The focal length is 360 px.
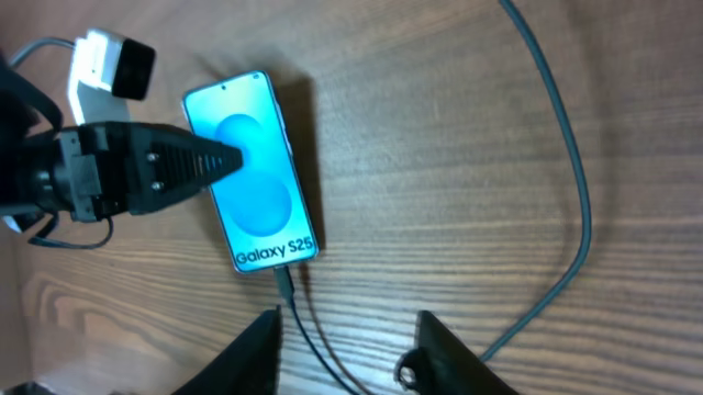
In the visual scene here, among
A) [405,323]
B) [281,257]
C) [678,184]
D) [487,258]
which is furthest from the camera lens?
[281,257]

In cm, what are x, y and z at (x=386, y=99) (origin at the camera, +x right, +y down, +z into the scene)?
(2.5, -6.4, 23.4)

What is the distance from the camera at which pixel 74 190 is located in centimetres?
22.7

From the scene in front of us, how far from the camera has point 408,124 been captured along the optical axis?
227mm

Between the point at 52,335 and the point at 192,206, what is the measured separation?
542 millimetres

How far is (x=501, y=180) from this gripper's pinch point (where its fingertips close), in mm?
142

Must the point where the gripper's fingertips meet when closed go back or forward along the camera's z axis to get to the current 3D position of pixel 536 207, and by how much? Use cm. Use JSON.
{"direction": "forward", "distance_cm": 9.5}

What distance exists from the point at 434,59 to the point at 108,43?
21.6 centimetres

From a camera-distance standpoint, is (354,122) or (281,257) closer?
(354,122)

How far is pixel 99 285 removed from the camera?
518mm

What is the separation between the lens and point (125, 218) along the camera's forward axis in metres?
0.451

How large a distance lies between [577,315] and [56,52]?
0.717 metres

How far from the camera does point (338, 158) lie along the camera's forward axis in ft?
0.850

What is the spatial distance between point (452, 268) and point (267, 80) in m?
0.182

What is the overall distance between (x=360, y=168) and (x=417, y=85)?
6.7cm

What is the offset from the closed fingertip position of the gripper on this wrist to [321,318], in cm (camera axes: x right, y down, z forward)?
(-2.1, 6.2, 18.8)

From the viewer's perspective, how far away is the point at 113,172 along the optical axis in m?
0.243

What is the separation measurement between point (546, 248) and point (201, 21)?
1.127 feet

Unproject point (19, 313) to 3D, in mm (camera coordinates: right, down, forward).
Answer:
(-683, 242, 733)

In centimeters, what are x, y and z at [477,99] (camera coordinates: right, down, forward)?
(7.4, -5.6, 20.2)

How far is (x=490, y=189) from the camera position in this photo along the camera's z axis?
0.203 metres

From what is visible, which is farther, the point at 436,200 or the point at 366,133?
the point at 366,133

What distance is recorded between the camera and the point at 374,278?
0.824 feet

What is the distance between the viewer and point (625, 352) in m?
0.174

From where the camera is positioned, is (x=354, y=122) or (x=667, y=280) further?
(x=354, y=122)

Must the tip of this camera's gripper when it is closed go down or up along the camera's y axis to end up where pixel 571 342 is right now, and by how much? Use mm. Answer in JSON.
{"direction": "down", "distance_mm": 42}

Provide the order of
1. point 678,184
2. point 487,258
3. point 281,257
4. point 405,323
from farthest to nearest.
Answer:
1. point 281,257
2. point 405,323
3. point 487,258
4. point 678,184
